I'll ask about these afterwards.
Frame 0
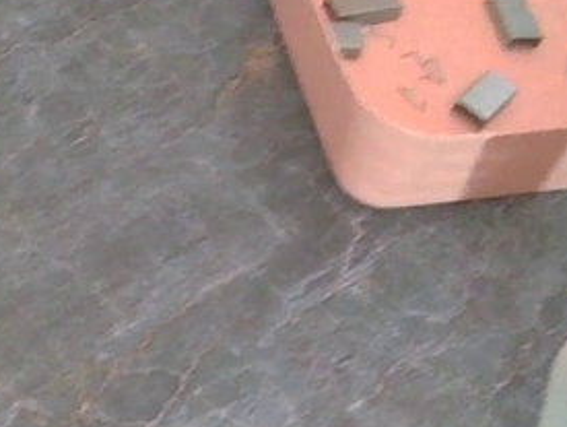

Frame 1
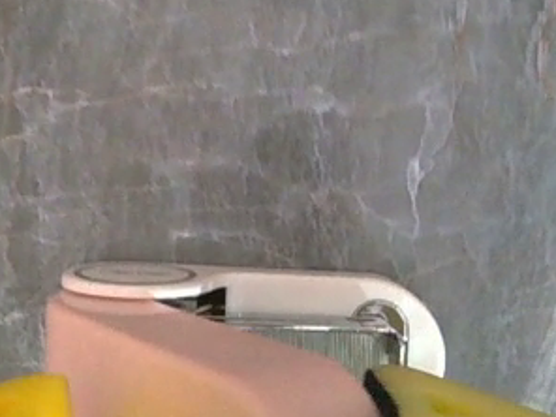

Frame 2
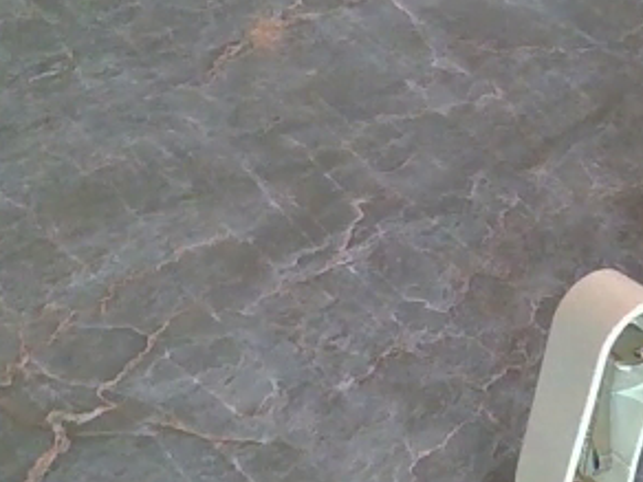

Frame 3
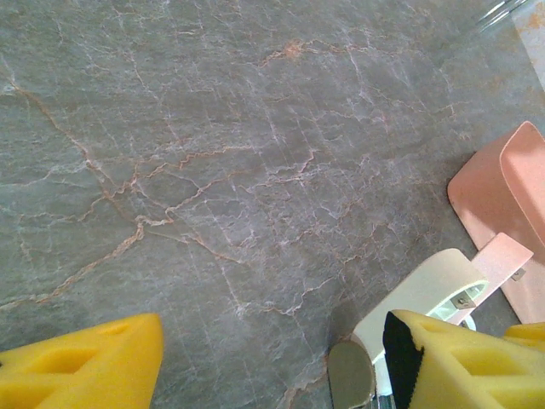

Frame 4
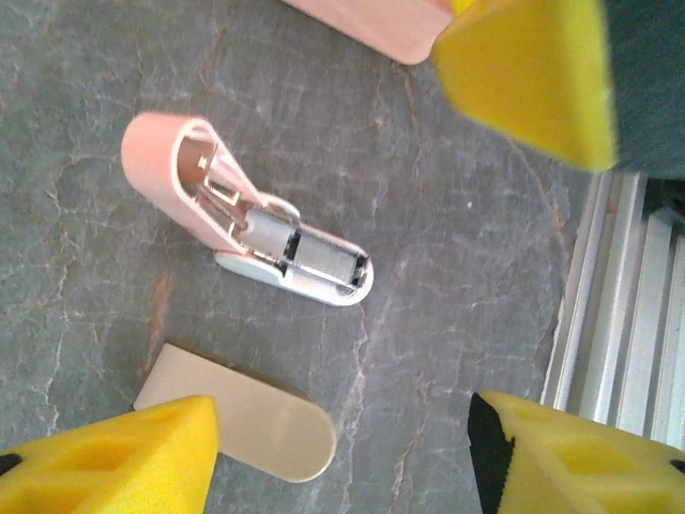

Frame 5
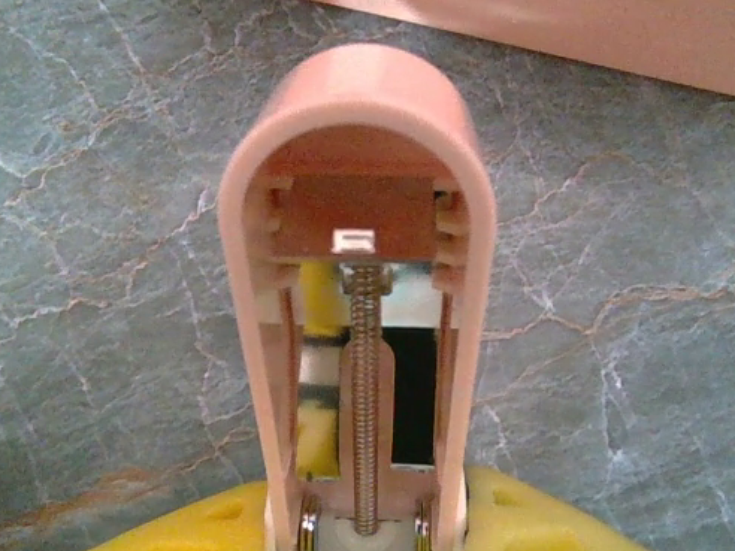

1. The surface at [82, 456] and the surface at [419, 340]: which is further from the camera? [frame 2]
surface at [419, 340]
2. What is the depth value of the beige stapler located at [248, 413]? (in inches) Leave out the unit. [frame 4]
5.0
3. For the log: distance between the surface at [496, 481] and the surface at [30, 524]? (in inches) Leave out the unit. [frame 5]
3.0
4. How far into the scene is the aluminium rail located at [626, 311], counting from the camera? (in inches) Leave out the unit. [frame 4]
10.0
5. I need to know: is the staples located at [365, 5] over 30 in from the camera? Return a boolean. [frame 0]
false
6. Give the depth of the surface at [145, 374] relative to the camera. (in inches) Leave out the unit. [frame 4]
6.0
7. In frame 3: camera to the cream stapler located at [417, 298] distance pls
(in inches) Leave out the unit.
4.8
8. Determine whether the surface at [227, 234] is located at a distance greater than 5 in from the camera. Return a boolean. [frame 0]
true
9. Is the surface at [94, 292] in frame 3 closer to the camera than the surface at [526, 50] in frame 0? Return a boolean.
true
